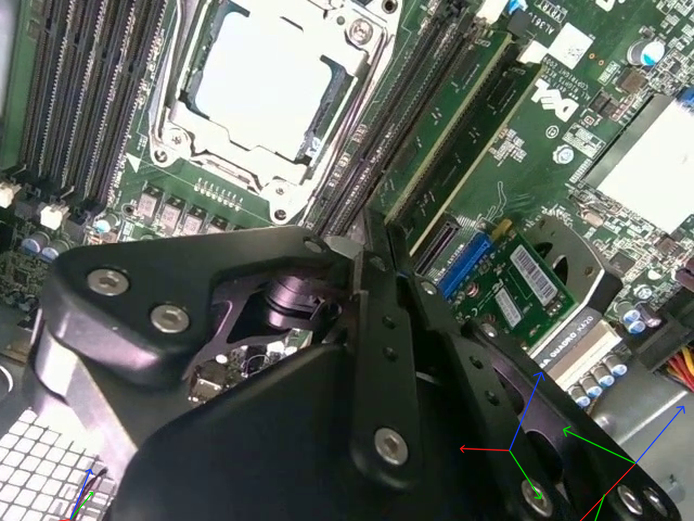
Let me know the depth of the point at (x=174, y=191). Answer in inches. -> 7.5 in.
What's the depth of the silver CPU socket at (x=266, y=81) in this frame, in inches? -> 6.3 in.
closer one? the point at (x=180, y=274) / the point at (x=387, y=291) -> The point at (x=180, y=274).
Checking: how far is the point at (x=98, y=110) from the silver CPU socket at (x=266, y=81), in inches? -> 2.7 in.
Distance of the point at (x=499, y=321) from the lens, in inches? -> 6.3 in.
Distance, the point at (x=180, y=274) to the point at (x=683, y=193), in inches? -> 7.8 in.
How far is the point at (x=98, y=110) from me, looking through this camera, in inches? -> 6.6 in.
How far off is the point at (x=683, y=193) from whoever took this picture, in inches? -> 7.0 in.
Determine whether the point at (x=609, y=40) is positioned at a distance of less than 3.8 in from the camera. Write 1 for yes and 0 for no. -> 0
